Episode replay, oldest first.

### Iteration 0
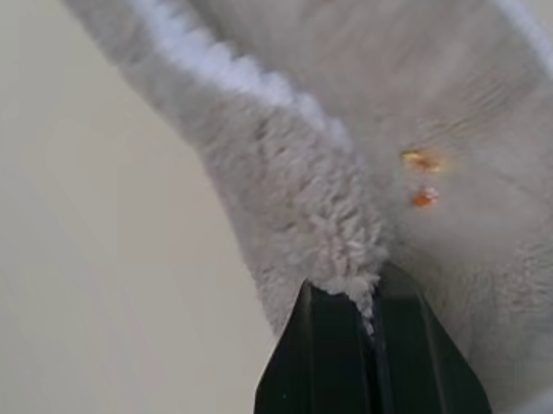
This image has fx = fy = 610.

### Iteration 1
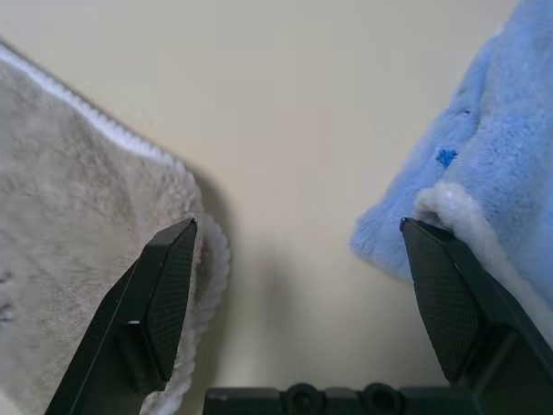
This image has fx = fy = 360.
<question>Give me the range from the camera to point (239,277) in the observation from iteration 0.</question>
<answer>0.204 m.</answer>
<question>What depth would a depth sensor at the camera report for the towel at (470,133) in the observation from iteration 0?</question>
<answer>0.158 m.</answer>
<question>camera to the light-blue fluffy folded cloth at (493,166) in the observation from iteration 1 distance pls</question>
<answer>0.117 m.</answer>
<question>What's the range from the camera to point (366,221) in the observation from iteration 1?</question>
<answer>0.149 m.</answer>
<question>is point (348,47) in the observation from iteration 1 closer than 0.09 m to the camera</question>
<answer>No.</answer>
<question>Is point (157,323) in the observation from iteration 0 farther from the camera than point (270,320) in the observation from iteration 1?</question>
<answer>Yes.</answer>
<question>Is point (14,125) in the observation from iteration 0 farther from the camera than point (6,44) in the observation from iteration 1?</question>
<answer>Yes.</answer>
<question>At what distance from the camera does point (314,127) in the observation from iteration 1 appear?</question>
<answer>0.157 m.</answer>
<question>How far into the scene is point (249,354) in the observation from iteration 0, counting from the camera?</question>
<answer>0.197 m.</answer>
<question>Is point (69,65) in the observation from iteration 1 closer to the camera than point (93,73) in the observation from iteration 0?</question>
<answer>Yes.</answer>
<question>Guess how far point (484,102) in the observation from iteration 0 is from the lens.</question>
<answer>0.158 m.</answer>
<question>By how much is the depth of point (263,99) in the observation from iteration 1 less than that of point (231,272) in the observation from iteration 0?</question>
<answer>0.044 m.</answer>
